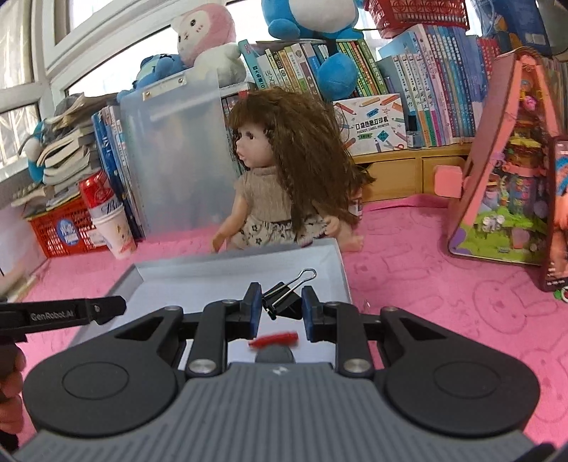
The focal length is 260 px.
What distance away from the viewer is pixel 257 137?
12.97 inches

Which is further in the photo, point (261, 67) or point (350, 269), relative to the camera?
point (261, 67)

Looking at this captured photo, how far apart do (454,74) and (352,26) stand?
8.89 inches

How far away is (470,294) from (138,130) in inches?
23.54

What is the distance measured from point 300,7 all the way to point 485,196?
0.422m

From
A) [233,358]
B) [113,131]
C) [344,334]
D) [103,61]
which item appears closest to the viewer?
[344,334]

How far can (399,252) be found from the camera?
31.9cm

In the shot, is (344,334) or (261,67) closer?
(344,334)

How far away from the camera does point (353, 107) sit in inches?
15.42

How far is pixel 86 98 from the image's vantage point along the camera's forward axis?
1.264ft

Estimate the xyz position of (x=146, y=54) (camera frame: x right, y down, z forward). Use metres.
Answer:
(-0.382, -0.490, 0.561)

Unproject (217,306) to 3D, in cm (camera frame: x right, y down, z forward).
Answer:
(-2.3, 2.9, 9.1)

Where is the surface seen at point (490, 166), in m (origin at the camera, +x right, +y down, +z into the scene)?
(0.219, -0.063, 0.208)

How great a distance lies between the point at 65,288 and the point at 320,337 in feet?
1.835

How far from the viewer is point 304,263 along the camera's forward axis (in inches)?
12.80

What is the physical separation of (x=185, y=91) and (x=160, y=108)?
0.061 meters

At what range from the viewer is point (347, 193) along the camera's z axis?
0.347m

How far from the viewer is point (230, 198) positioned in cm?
47.3

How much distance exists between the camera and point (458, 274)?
0.252 metres

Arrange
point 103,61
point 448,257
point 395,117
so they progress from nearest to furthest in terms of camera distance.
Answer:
point 448,257, point 395,117, point 103,61

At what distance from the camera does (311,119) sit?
0.304m

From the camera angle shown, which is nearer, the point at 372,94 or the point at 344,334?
the point at 344,334

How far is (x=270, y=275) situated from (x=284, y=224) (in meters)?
0.090
